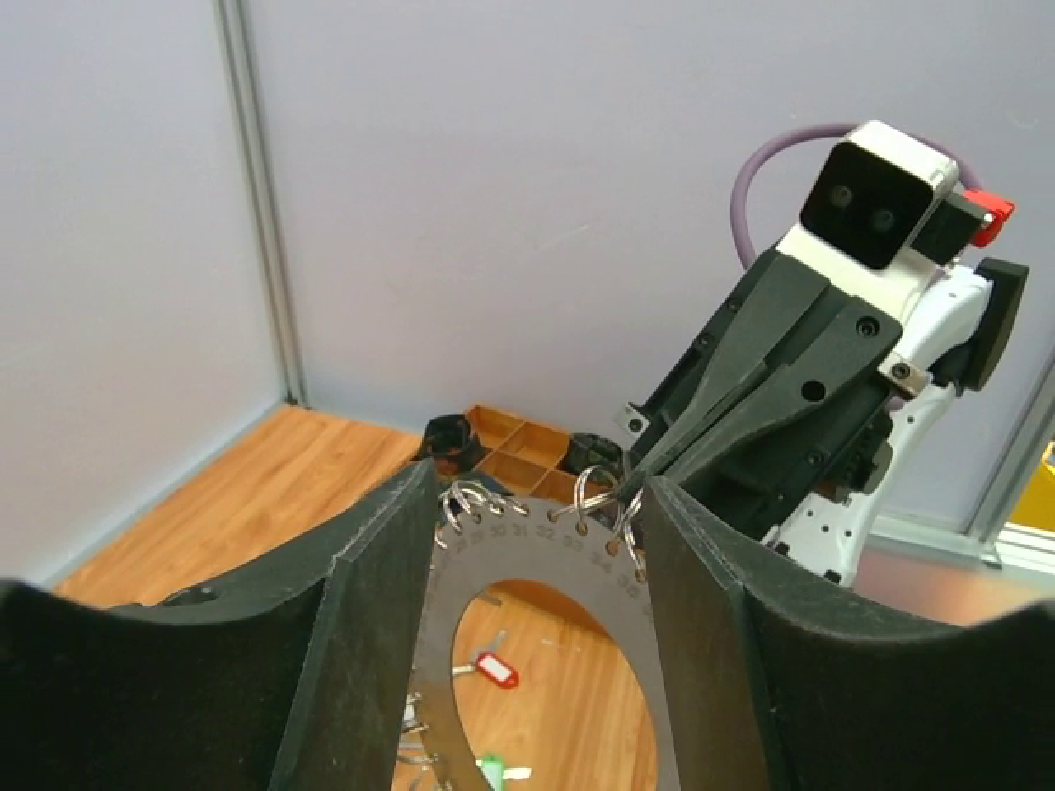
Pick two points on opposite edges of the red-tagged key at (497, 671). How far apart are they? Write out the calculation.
Actual size ~ 4.7 cm
Edges: (478, 656), (516, 685)
Size in pixels = sqrt((516 - 478)**2 + (685 - 656)**2) = 48 px
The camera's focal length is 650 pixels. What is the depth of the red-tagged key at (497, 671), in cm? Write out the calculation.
Distance = focal length * actual size / size in pixels = 650 * 4.7 / 48 = 63.6 cm
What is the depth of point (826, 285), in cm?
23.2
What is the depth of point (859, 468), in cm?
35.2
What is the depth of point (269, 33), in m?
0.804
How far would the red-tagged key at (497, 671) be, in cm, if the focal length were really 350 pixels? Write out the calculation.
Distance = focal length * actual size / size in pixels = 350 * 4.7 / 48 = 34.3 cm
